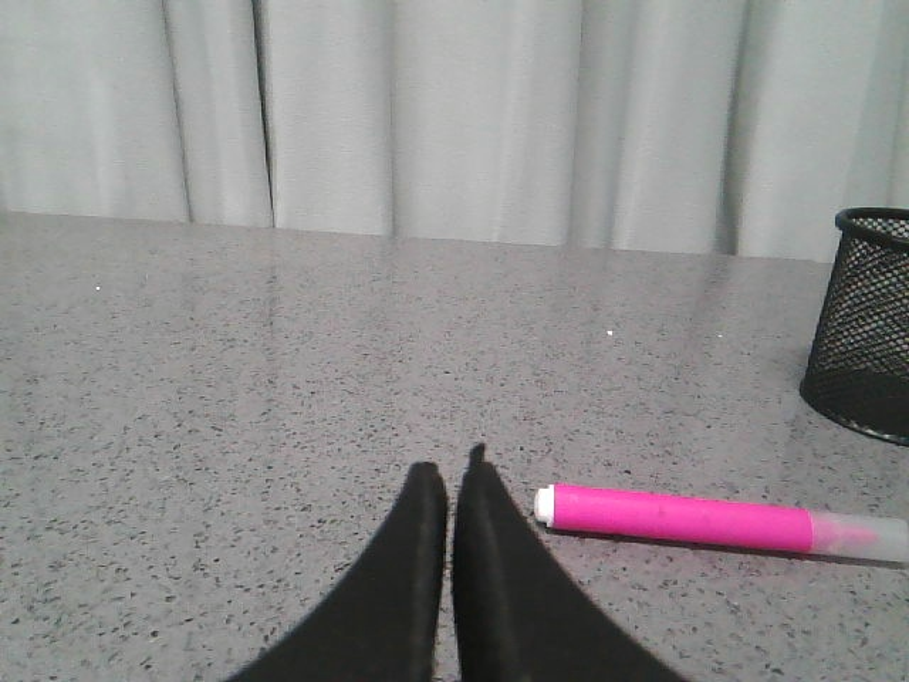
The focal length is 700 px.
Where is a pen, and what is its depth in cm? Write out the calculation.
Location: (717, 519)
Opposite edges: (720, 545), (724, 500)
Apparent span = √((724 - 720)² + (545 - 500)²) = 45 px
Physical span ≈ 1.6 cm
Depth = focal length · physical span / apparent span = 700 · 1.6 / 45 = 24.9 cm
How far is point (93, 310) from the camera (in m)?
0.433
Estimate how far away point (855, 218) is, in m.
0.371
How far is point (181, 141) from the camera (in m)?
0.604
